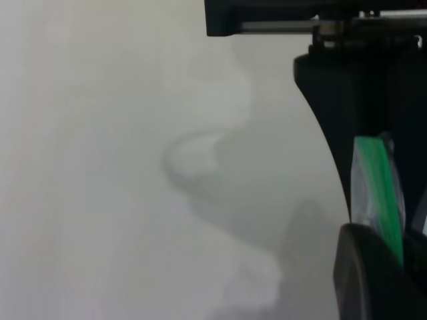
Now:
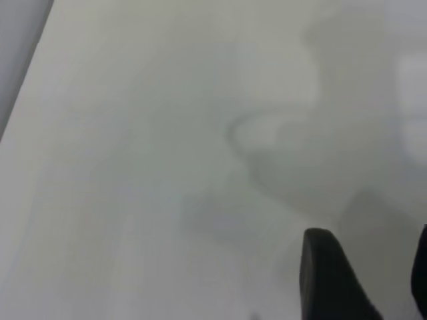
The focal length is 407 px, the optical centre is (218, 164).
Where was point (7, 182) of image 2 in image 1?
out of view
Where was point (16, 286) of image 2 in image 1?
out of view
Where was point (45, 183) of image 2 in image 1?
out of view
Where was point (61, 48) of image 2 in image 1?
out of view
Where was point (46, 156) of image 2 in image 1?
out of view
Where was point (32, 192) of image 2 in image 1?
out of view
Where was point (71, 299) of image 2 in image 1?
out of view
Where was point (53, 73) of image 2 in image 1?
out of view
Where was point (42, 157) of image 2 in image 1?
out of view
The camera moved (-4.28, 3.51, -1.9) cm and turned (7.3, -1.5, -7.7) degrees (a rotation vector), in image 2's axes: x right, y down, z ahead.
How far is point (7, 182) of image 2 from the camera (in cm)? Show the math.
Same point in image 1: out of view, so can't triangulate
Depth ~ 28.6 cm
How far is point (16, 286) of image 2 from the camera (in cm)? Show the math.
Same point in image 1: out of view, so can't triangulate
Depth ~ 26.4 cm
